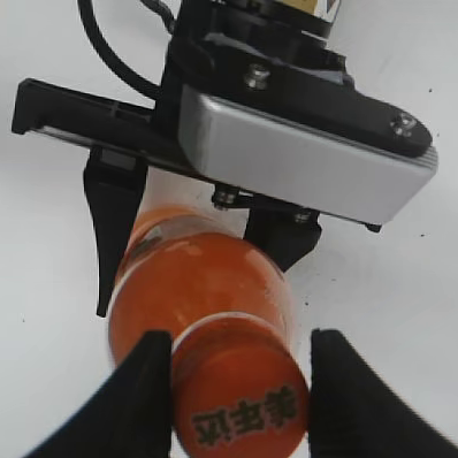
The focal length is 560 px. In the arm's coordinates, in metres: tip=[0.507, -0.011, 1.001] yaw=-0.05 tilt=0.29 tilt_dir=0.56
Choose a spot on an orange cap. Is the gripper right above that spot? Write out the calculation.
Orange cap: at (239, 388)
Where the gripper would land: (243, 374)
Error right in the image ≈ -0.002 m
Error up in the image ≈ -0.001 m
Image right, in the arm's axes = (cos(yaw), sin(yaw)) = (cos(-0.05), sin(-0.05)) = (0.999, -0.050)
Image up, in the arm's axes = (-sin(yaw), cos(yaw)) = (0.050, 0.999)
Move = error right × image right + error up × image up = -0.002 × (0.999, -0.050) + (-0.001) × (0.050, 0.999) = (-0.002, -0.001) m
Goal = tip + move = (0.507, -0.011) + (-0.002, -0.001) = (0.505, -0.012) m
Distance to move = √((-0.002)² + (-0.001)²) = 0.002 m
Lined up (within 0.02 m)? 0.002 < 0.02, so yes
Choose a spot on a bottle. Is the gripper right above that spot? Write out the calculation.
Bottle: at (196, 282)
Where the gripper would land: (243, 374)
Error right in the image ≈ 0.000 m
Error up in the image ≈ 0.004 m
Image right, in the arm's axes = (cos(yaw), sin(yaw)) = (cos(-0.05), sin(-0.05)) = (0.999, -0.050)
Image up, in the arm's axes = (-sin(yaw), cos(yaw)) = (0.050, 0.999)
Move = error right × image right + error up × image up = 0.000 × (0.999, -0.050) + 0.004 × (0.050, 0.999) = (0.000, 0.004) m
Goal = tip + move = (0.507, -0.011) + (0.000, 0.004) = (0.507, -0.007) m
Distance to move = √(0.000² + 0.004²) = 0.004 m
Lined up (within 0.02 m)? 0.004 < 0.02, so yes
